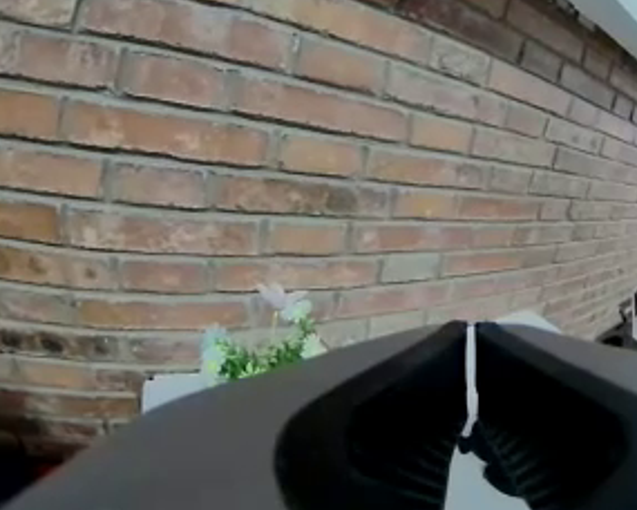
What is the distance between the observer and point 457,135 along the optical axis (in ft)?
1.549

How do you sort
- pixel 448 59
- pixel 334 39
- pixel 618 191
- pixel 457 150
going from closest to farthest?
pixel 334 39
pixel 448 59
pixel 457 150
pixel 618 191

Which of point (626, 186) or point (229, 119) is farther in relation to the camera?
point (626, 186)

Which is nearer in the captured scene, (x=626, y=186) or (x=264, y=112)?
(x=264, y=112)

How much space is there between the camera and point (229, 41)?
1.144ft

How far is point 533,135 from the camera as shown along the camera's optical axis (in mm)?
511

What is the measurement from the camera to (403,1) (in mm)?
352

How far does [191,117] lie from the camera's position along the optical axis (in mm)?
383

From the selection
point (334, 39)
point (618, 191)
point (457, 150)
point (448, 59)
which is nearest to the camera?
point (334, 39)

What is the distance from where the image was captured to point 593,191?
0.646 meters

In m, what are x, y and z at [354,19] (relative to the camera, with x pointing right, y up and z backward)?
(0.024, 0.286, -0.357)

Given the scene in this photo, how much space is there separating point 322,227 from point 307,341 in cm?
17.0

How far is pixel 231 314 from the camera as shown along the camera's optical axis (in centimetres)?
52.3

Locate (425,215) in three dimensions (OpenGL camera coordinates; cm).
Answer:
(16.9, 6.0, -53.1)

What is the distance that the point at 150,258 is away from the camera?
1.489 feet

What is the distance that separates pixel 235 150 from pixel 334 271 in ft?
0.742

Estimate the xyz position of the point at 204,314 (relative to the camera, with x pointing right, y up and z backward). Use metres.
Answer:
(-0.159, -0.084, -0.511)

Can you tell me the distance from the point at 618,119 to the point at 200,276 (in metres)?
0.937

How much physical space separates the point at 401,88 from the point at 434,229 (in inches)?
9.67

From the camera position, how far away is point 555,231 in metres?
0.663

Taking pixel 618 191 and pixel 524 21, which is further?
pixel 618 191

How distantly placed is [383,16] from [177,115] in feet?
0.907

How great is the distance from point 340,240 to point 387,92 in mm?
223
